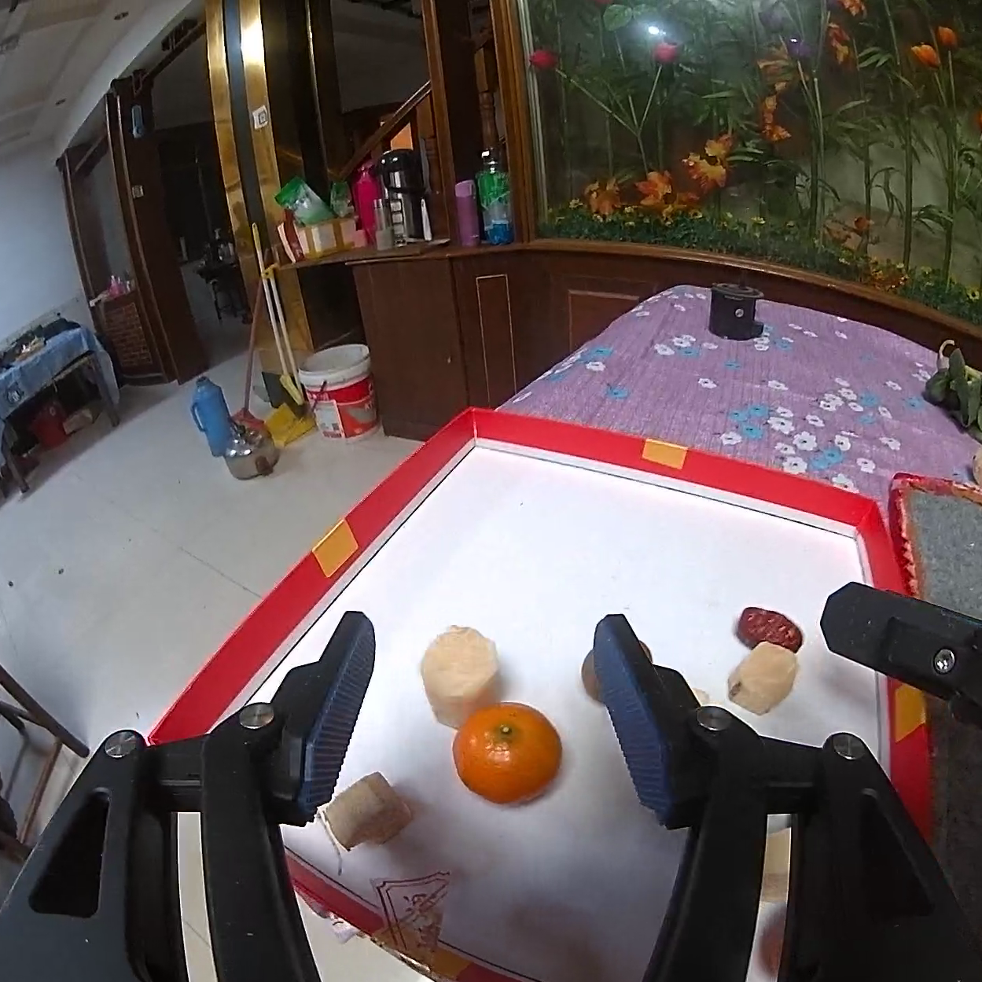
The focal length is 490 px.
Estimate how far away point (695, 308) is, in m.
0.600
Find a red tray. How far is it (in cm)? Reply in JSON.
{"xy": [662, 457], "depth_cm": 26.5}
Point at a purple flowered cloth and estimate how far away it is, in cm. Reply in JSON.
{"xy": [764, 390], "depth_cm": 39.9}
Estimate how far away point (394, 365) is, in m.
1.748
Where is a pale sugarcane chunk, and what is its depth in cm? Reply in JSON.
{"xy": [461, 685], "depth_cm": 14.9}
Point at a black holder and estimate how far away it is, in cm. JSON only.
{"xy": [734, 309], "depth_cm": 49.5}
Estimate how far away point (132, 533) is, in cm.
162.5
